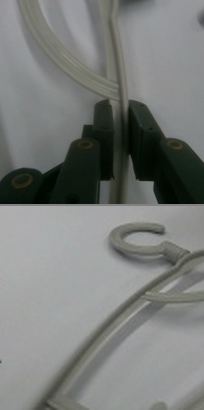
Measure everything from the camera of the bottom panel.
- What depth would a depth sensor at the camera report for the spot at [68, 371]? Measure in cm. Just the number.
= 23.8
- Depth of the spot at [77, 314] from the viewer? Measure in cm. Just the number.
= 27.7
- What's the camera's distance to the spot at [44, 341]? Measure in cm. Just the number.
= 25.7
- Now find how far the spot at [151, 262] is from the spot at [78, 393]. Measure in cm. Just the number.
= 14.3
